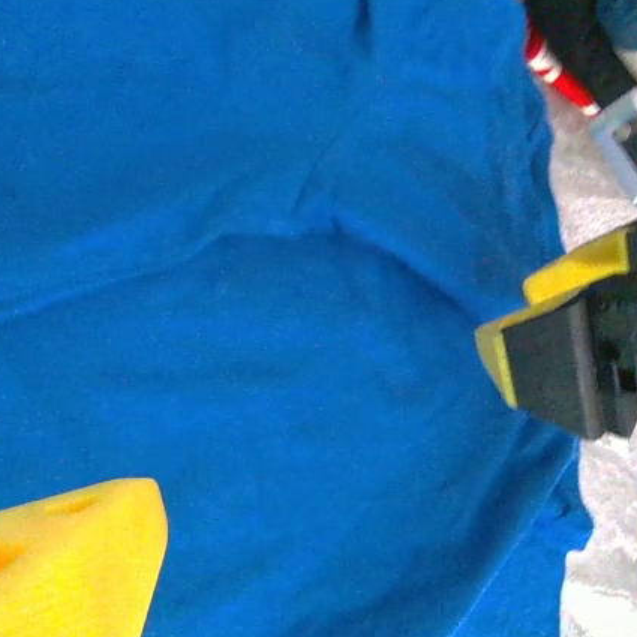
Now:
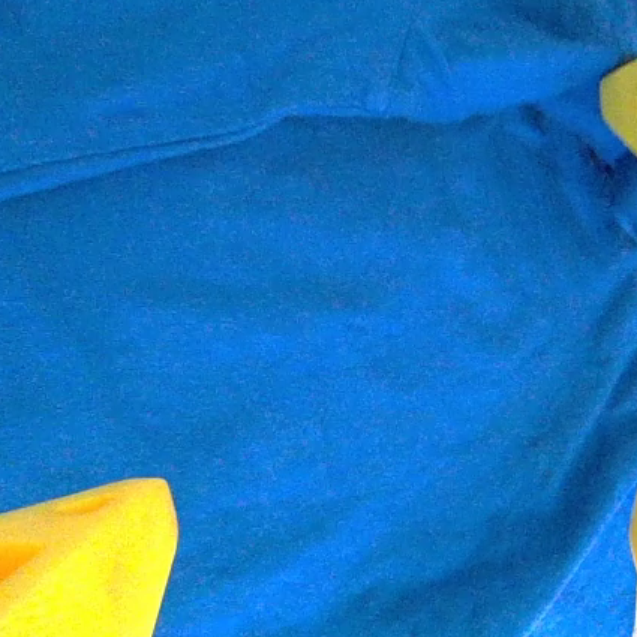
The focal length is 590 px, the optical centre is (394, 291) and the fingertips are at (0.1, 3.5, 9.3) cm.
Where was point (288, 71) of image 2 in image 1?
[218, 206]
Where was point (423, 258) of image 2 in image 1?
[338, 336]
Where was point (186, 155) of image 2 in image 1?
[141, 274]
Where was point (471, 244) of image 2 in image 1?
[379, 322]
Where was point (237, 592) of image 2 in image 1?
[192, 623]
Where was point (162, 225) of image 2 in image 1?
[124, 329]
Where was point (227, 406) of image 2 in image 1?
[179, 467]
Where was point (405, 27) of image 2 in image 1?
[309, 169]
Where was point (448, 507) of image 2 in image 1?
[373, 542]
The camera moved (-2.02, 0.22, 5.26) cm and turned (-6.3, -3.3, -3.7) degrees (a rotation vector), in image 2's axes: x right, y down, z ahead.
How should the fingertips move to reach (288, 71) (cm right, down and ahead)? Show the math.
Match in image 1: (218, 206)
Lens distortion: small
Corrected for the turn = (218, 206) rotated by (6.3, 3.3, 3.7) degrees = (259, 130)
Disparity in y = 130 - 71 = 59 px
Pixels from centre = 130 - 291 = -161 px
Depth = (focal length × move down - pixels from centre × move ahead) / disparity = (590 × 0.22 - (-161) × 5.26) / 59 = (129.8 - (-846.86)) / 59 = 976.66 / 59 = 16.6 cm
Right of the camera = (x - centre x) × depth / focal length = (288 - 394) × 16.6 / 590 = -3.0 cm
Down from the camera = (y - centre y) × depth / focal length = (71 - 291) × 16.6 / 590 = -6.2 cm
Offset = (right, down, depth) - fingertips = (-3.0, -6.2, 16.6) - (0.1, 3.5, 9.3) = (-3.1, -9.7, 7.3) cm
Between the fingers? no
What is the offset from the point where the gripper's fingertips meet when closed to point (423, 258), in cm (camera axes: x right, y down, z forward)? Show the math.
Match in image 1: (338, 336)
Lens distortion: small
Corrected for the turn = (338, 336) rotated by (6.3, 3.3, 3.7) degrees = (372, 268)
Disparity in x = 372 - 423 = -51 px
Pixels from centre = 372 - 394 = -22 px
Depth = (focal length × move right - pixels from centre × move ahead) / disparity = (590 × (-2.02) - (-22) × 5.26) / (-51) = (-1191.8 - (-115.72)) / (-51) = -1076.08 / (-51) = 21.1 cm
Right of the camera = (x - centre x) × depth / focal length = (423 - 394) × 21.1 / 590 = 1.0 cm
Down from the camera = (y - centre y) × depth / focal length = (258 - 291) × 21.1 / 590 = -1.2 cm
Offset = (right, down, depth) - fingertips = (1.0, -1.2, 21.1) - (0.1, 3.5, 9.3) = (0.9, -4.7, 11.8) cm
Between the fingers? no
